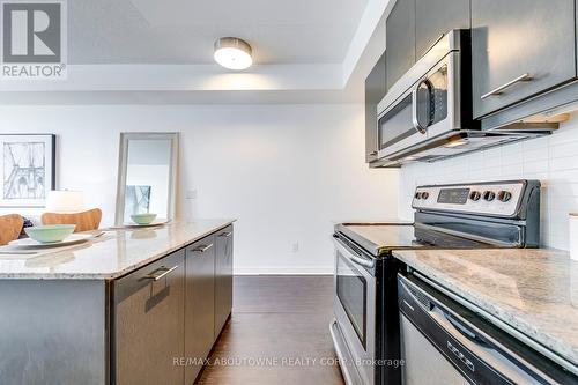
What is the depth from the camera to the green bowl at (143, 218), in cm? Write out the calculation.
Edges: (130, 218), (156, 215)
Physical size across the line of sight ~ 18.9 cm
Size in the image = sqrt((156 - 130)**2 + (218 - 215)**2) = 26 px
Focal length ~ 300 px
Depth = focal length * physical size / size in the image = 300 * 18.9 / 26 = 218.1 cm
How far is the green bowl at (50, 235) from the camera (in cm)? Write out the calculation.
Edges: (25, 232), (74, 230)
Physical size across the line of sight ~ 20.7 cm
Size in the image = sqrt((74 - 25)**2 + (232 - 230)**2) = 49 px
Depth = focal length * physical size / size in the image = 300 * 20.7 / 49 = 126.7 cm
